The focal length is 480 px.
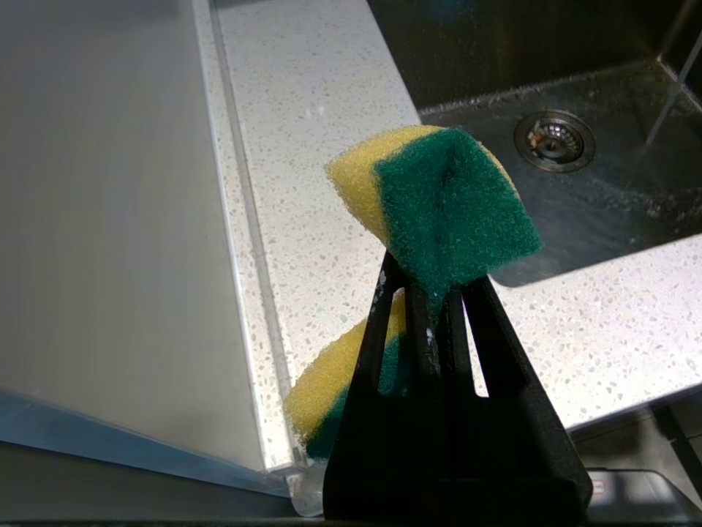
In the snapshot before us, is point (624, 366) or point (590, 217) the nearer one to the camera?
point (624, 366)

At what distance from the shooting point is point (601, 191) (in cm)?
61.6

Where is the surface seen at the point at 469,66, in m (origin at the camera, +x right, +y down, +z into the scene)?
(0.170, -0.280, 0.668)

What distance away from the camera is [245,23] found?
0.464m

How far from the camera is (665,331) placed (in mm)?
302

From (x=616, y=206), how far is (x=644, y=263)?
321mm

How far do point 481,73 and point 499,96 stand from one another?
0.051 metres

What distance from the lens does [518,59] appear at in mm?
673

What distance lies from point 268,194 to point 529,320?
0.217 metres

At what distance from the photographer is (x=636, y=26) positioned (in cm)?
65.8

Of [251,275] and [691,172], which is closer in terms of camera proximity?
[251,275]

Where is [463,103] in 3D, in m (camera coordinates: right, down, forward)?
(0.172, -0.242, 0.712)

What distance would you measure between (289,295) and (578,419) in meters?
0.206

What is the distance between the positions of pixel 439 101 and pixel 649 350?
0.515 m

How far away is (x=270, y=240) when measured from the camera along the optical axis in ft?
1.192

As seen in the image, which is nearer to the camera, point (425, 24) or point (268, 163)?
point (268, 163)

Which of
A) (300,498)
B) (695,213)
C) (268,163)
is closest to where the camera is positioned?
(300,498)

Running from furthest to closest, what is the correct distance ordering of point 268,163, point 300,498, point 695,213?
1. point 695,213
2. point 268,163
3. point 300,498

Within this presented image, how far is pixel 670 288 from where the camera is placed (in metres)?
0.315

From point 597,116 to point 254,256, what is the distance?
59.0cm

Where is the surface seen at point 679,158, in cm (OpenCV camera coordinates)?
(45.9, -14.7, 63.0)

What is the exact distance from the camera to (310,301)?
1.109 feet

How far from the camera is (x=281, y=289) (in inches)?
13.57
